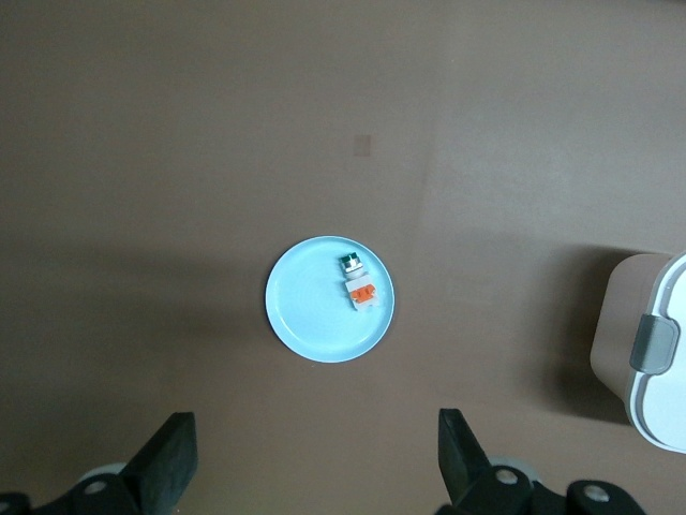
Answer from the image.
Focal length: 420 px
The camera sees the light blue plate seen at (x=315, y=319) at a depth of 61 cm.
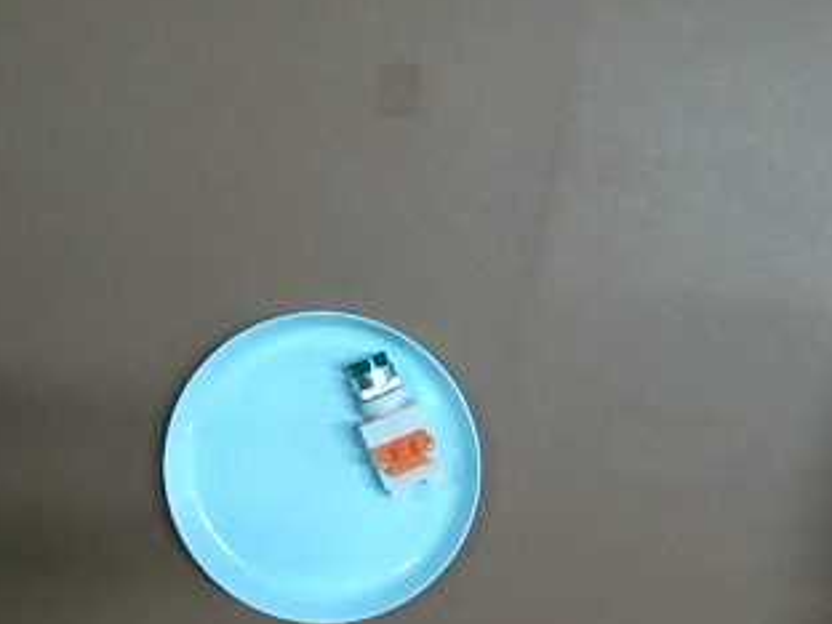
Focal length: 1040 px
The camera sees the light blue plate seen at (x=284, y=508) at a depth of 62 cm.
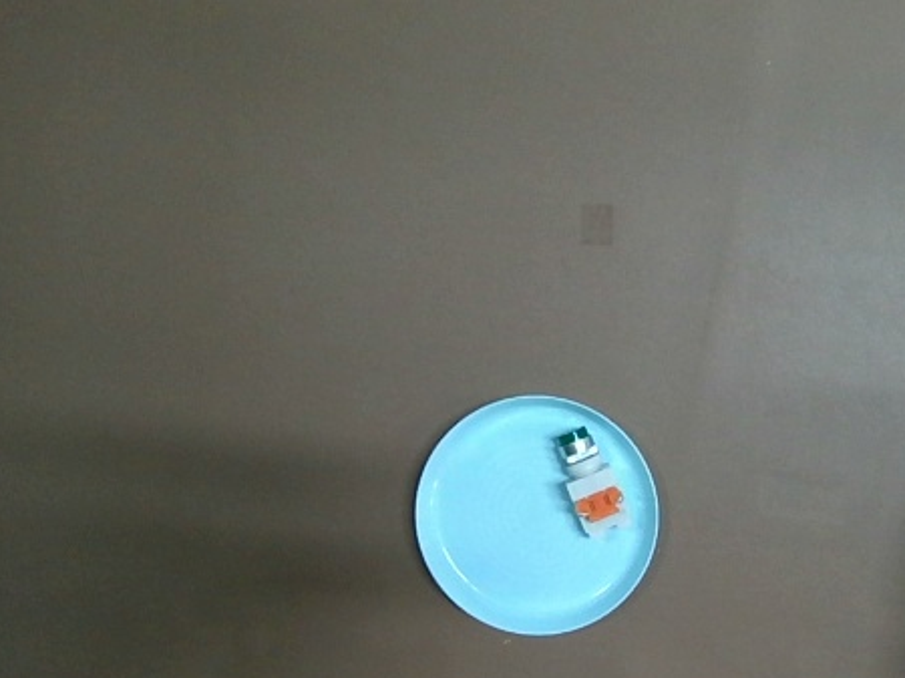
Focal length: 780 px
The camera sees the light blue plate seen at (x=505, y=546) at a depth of 61 cm.
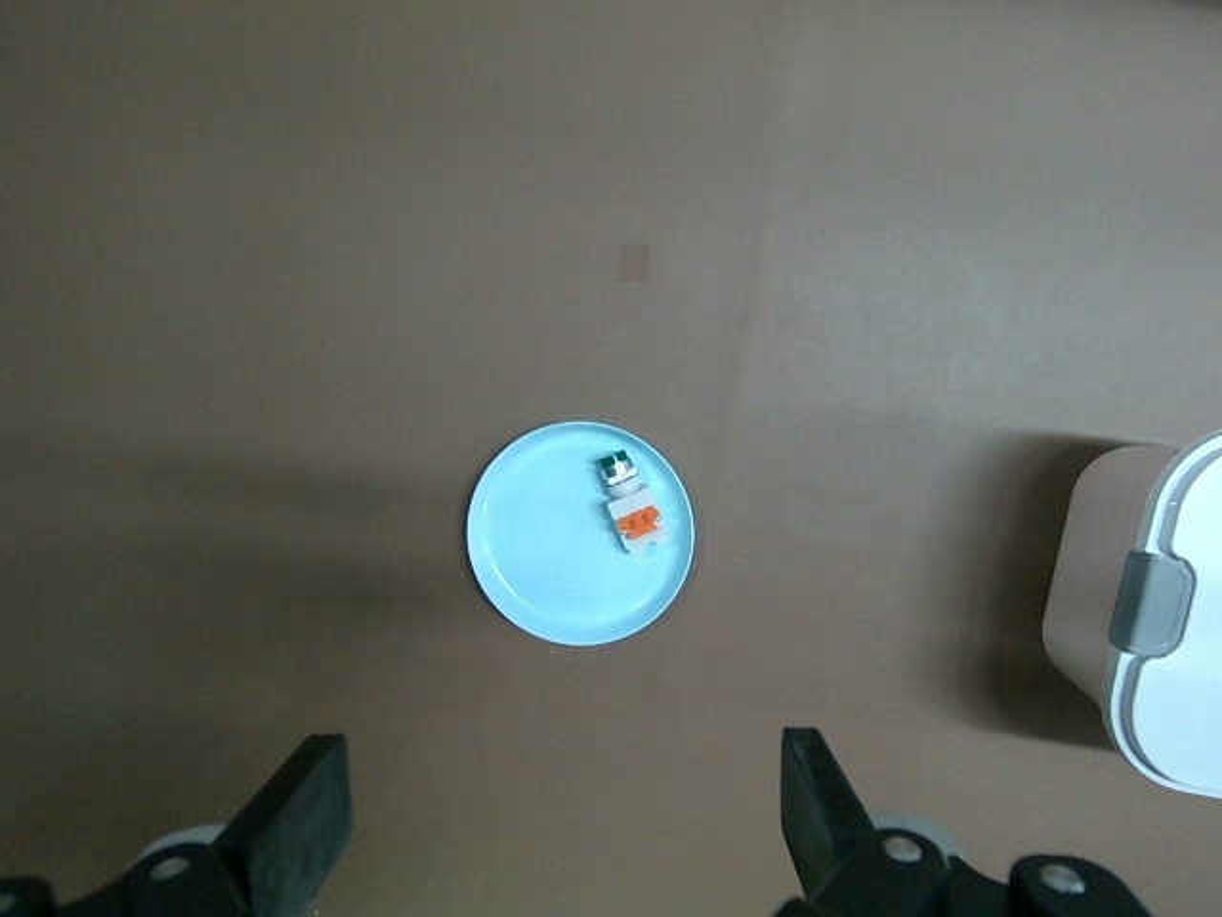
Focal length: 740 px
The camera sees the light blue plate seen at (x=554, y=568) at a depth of 62 cm.
